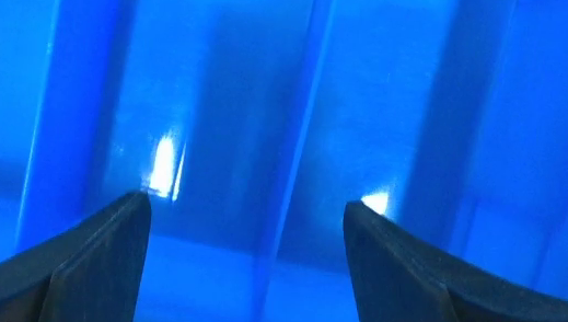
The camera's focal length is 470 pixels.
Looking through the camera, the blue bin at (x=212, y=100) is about 20.0 cm away.
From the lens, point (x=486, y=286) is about 8.3 cm away.
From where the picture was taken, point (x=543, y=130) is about 16.7 cm away.
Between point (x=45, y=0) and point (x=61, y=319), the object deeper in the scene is point (x=45, y=0).
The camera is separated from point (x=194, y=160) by 20.4 cm.
